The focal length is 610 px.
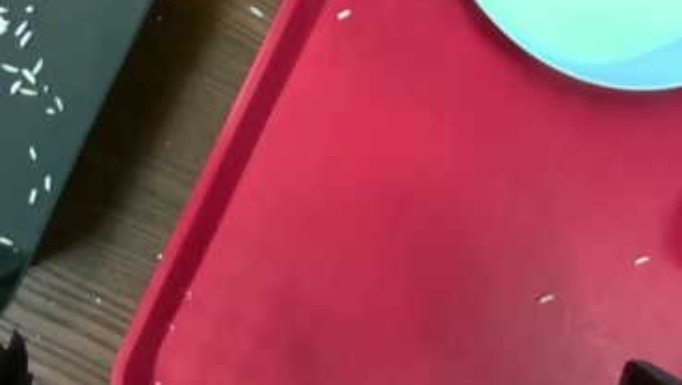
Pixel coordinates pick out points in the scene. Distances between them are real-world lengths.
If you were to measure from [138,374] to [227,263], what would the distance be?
2.29 inches

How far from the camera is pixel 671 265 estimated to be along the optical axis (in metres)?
0.284

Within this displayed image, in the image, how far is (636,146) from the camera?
273 mm

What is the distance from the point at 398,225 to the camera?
0.857 ft

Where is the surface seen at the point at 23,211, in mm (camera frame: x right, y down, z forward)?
(-127, 7, 237)

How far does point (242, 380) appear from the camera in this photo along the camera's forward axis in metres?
0.261

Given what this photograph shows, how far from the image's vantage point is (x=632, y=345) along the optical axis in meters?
0.287

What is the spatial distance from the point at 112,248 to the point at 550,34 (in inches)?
8.05

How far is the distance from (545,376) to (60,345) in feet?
0.707

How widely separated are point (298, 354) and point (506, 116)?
0.449 feet

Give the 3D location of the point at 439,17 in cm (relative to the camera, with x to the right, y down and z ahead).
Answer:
(4.1, -7.3, 25.1)

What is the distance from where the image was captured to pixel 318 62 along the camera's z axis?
247 millimetres

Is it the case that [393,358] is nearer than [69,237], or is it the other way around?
[69,237]

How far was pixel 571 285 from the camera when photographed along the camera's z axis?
0.911ft

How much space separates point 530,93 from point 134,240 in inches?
7.05

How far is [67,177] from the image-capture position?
0.218m

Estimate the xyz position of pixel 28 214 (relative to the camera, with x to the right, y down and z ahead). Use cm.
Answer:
(-12.5, 0.9, 23.8)

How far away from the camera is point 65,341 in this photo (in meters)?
0.249

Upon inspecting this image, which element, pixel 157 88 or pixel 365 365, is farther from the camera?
pixel 365 365

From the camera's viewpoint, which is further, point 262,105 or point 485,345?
point 485,345

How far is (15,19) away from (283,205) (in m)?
0.126
